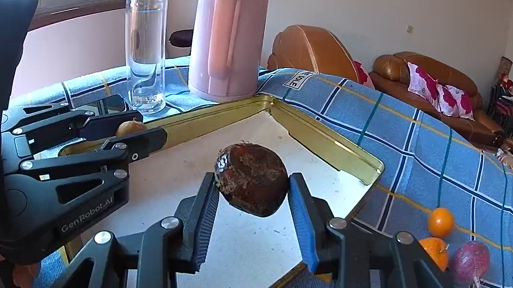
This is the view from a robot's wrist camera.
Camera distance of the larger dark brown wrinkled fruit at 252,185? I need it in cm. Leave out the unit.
10.6
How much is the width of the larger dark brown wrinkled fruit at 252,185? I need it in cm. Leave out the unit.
3.9
